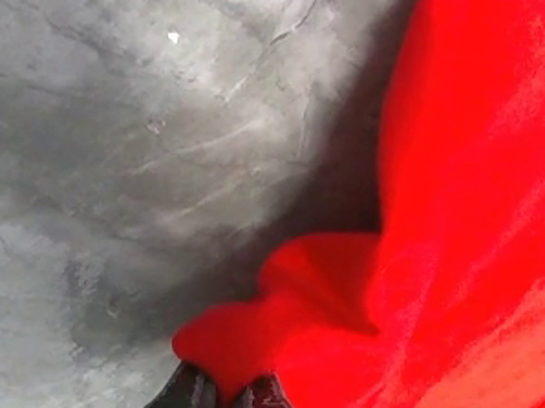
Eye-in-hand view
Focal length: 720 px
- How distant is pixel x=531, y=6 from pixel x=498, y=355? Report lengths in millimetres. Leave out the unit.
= 122
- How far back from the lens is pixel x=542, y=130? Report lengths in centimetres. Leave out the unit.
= 15.0
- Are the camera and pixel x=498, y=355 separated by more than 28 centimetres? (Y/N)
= N
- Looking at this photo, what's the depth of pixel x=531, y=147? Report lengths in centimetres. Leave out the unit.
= 15.2
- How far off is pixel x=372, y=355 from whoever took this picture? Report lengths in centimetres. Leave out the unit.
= 15.7
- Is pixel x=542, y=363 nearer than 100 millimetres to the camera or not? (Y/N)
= N
